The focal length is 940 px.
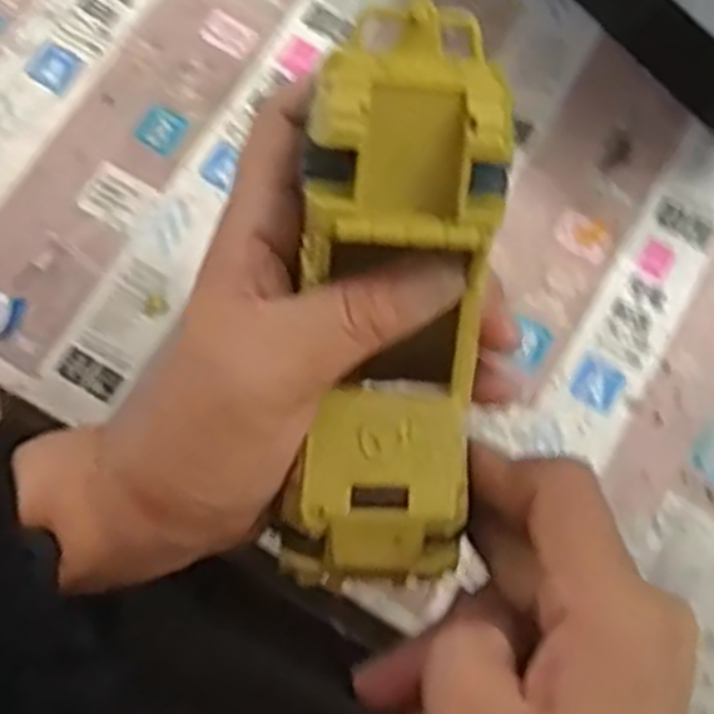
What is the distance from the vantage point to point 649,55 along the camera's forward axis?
42.1 cm

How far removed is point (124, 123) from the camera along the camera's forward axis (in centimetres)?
43.6

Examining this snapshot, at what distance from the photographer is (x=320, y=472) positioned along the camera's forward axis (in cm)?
28.4

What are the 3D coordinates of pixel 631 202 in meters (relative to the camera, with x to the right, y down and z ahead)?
(0.126, -0.070, 0.418)

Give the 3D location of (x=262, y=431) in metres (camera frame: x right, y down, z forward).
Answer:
(-0.025, 0.019, 0.271)

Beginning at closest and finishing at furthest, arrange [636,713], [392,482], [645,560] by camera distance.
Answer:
[636,713] < [392,482] < [645,560]

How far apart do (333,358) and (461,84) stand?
8.3 centimetres

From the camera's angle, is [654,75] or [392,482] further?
[654,75]

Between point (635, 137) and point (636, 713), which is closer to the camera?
point (636, 713)

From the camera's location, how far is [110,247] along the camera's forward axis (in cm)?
42.9

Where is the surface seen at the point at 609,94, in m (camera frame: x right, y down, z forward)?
(0.119, -0.124, 0.425)

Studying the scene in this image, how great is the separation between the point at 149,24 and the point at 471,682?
325 mm

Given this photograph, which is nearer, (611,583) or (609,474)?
(611,583)

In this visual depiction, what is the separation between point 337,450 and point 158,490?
50 mm

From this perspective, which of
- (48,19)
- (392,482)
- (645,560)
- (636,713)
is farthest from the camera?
(48,19)

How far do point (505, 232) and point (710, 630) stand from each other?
0.611ft

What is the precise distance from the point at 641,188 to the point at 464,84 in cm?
20.4

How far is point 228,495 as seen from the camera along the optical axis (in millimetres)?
284

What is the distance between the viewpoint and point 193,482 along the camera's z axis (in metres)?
0.28

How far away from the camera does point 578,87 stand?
1.394 feet

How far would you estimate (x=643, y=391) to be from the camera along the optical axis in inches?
16.06

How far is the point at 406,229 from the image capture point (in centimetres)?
24.8

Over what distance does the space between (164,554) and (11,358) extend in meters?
0.16
